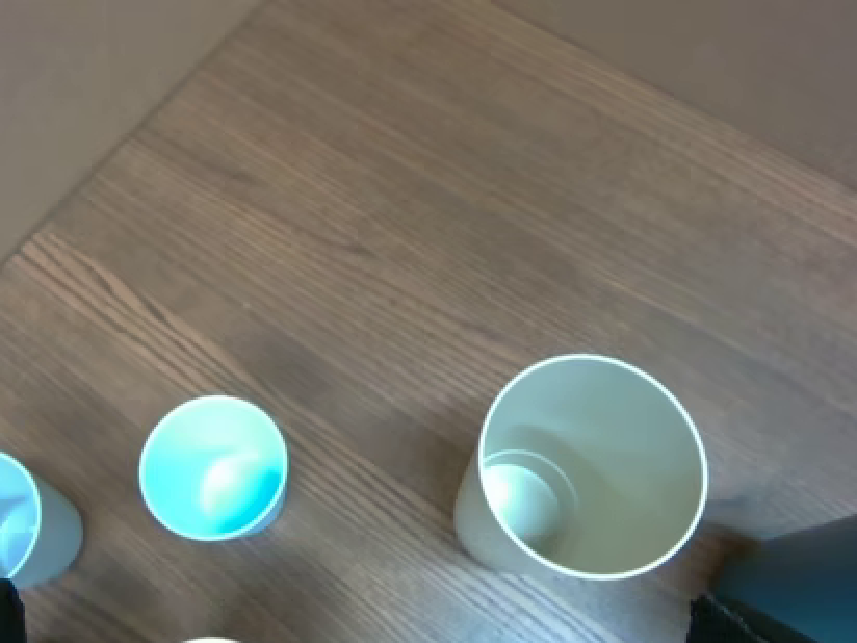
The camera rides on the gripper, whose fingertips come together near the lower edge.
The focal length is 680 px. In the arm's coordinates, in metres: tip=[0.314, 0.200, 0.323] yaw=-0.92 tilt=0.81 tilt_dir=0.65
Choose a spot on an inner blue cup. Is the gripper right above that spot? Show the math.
Inner blue cup: at (217, 454)
Spot straight below the gripper: (356, 621)
Error right in the image ~ -0.087 m
Error up in the image ~ 0.097 m
Image right, in the arm's axes = (cos(yaw), sin(yaw)) = (cos(-0.92), sin(-0.92)) = (0.606, -0.796)
Image up, in the arm's axes = (-sin(yaw), cos(yaw)) = (0.796, 0.606)
Move = error right * image right + error up * image up = -0.087 * (0.606, -0.796) + 0.097 * (0.796, 0.606) = (0.024, 0.128) m
Goal = tip + move = (0.314, 0.200) + (0.024, 0.128) = (0.338, 0.328) m
Length of the move = sqrt(0.024**2 + 0.128**2) = 0.130 m
Lined up (within 0.02 m)? 0.130 >= 0.02, so no
